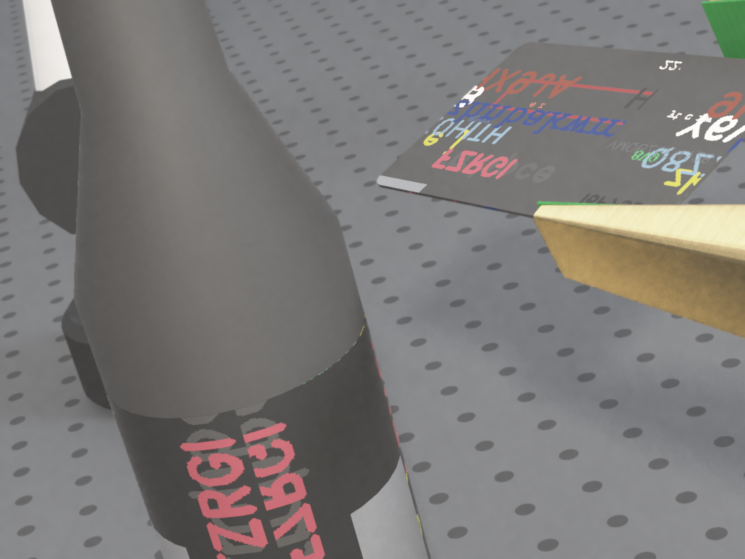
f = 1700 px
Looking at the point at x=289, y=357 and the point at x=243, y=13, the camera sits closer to the point at x=289, y=357.
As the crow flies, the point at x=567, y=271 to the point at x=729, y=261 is 0.05 m.
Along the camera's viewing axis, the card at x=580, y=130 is 0.36 m out.
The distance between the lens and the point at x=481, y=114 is 0.39 m.
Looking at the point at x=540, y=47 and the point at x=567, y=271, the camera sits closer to the point at x=567, y=271.
